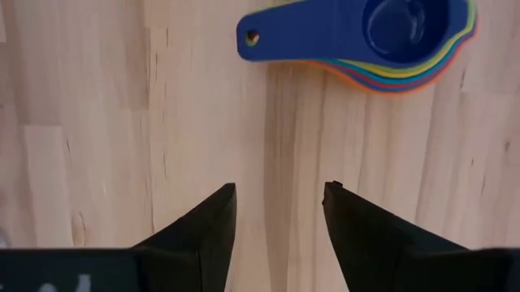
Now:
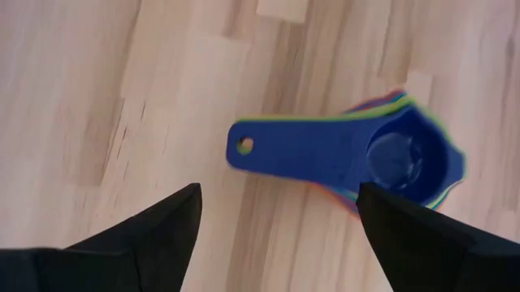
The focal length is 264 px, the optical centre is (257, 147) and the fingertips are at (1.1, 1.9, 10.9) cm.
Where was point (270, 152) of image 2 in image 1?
[275, 39]
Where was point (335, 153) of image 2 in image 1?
[332, 28]
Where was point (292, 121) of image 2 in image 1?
[289, 6]
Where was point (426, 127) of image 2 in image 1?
out of view
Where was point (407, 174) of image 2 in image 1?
[411, 36]
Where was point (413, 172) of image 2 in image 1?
[417, 32]
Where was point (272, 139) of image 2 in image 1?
[275, 27]
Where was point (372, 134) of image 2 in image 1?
[364, 4]
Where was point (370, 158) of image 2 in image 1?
[371, 25]
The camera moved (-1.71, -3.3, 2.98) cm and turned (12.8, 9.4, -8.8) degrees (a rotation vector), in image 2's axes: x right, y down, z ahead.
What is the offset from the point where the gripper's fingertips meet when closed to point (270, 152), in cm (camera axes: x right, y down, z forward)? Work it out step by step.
In image 1: (275, 39)
Lens distortion: small
Without the rotation = (275, 39) rotated by (-12.8, -9.4, 8.8) degrees = (243, 104)
Parallax in y = 104 - 152 = -48 px
Pixels from centre = 104 - 147 = -43 px
Depth = (focal length * move down - pixels from centre * move ahead) / parallax = (264 * (-3.3) - (-43) * 2.98) / (-48) = (-871.2 - (-128.14)) / (-48) = -743.06 / (-48) = 15.5 cm
Right of the camera = (x - centre x) * depth / focal length = (270 - 257) * 15.5 / 264 = 0.8 cm
Down from the camera = (y - centre y) * depth / focal length = (152 - 147) * 15.5 / 264 = 0.3 cm
From the fingertips = (right, down, depth) - fingertips = (0.8, 0.3, 15.5) - (1.1, 1.9, 10.9) = (-0.3, -1.6, 4.6) cm
Between the fingers? no
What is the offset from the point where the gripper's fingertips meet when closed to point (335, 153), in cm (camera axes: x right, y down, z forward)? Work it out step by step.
In image 1: (332, 28)
Lens distortion: small
Without the rotation = (332, 28) rotated by (-12.8, -9.4, 8.8) degrees = (295, 104)
Parallax in y = 104 - 153 = -49 px
Pixels from centre = 104 - 147 = -43 px
Depth = (focal length * move down - pixels from centre * move ahead) / parallax = (264 * (-3.3) - (-43) * 2.98) / (-49) = (-871.2 - (-128.14)) / (-49) = -743.06 / (-49) = 15.2 cm
Right of the camera = (x - centre x) * depth / focal length = (335 - 257) * 15.2 / 264 = 4.5 cm
Down from the camera = (y - centre y) * depth / focal length = (153 - 147) * 15.2 / 264 = 0.3 cm
From the fingertips = (right, down, depth) - fingertips = (4.5, 0.3, 15.2) - (1.1, 1.9, 10.9) = (3.4, -1.6, 4.3) cm
Between the fingers? no
